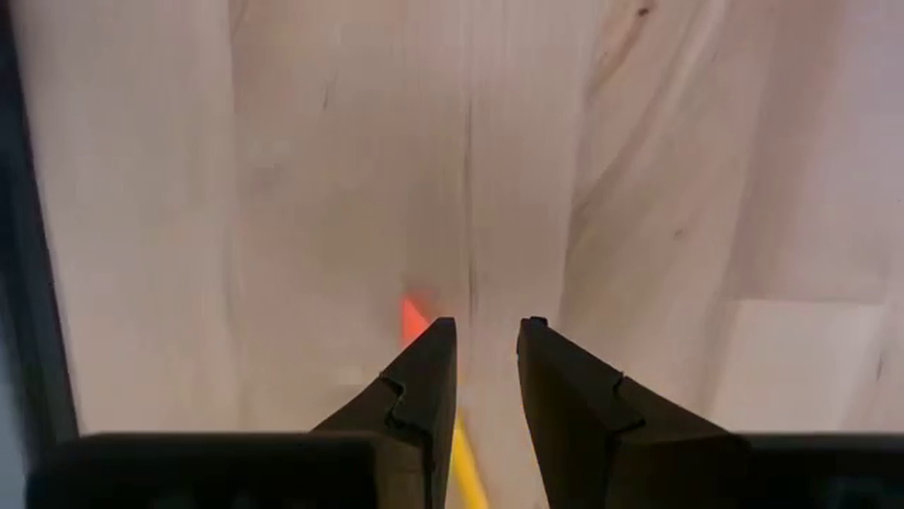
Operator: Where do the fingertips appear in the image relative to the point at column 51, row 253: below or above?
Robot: below
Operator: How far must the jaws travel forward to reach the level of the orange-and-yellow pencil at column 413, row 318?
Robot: ~1 inch
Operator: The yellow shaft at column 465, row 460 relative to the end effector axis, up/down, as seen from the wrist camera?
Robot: 2 inches down
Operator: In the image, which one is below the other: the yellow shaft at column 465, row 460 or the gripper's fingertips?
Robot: the yellow shaft at column 465, row 460
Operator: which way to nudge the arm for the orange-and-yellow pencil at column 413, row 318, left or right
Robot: left
